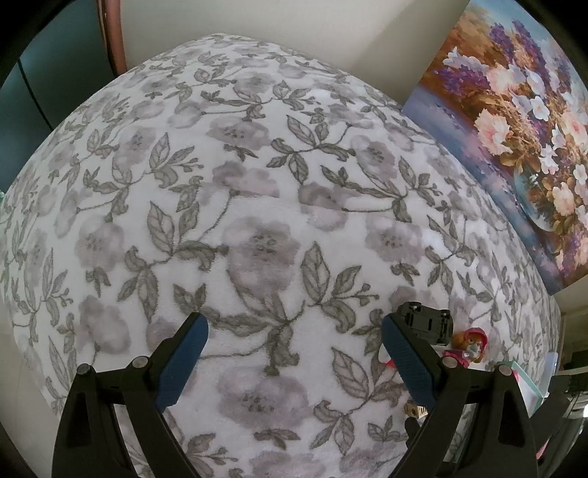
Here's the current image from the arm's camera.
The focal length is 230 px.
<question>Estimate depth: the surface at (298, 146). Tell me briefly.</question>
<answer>Somewhere near 23.6 cm.</answer>
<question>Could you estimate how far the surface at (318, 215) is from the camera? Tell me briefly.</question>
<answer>About 20.3 cm.</answer>
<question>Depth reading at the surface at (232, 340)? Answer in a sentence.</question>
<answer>I'd say 16.3 cm.</answer>
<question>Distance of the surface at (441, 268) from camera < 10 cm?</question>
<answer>nope</answer>
